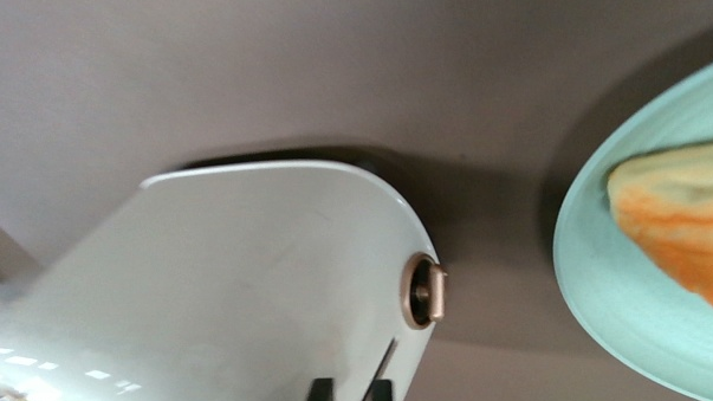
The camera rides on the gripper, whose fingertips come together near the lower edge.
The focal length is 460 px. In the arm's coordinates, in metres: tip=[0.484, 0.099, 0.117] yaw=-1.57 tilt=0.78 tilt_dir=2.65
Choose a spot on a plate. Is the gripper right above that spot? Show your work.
Plate: pixel (653, 324)
Where the gripper would land: (463, 185)
Gap right in the picture ~ 0.109 m
Gap up in the picture ~ -0.051 m
Picture right, in the arm's axes = (cos(yaw), sin(yaw)) = (cos(-1.57), sin(-1.57)) = (0.001, -1.000)
Picture up, in the arm's axes = (-sin(yaw), cos(yaw)) = (1.000, 0.001)
Move = gap right * picture right + gap up * picture up = 0.109 * (0.001, -1.000) + (-0.051) * (1.000, 0.001) = (-0.051, -0.109) m
Target = tip + move = (0.484, 0.099) + (-0.051, -0.109) = (0.433, -0.010) m
Length of the move = sqrt((-0.051)**2 + (-0.109)**2) = 0.120 m
Lined up (within 0.02 m)? 0.120 >= 0.02, so no
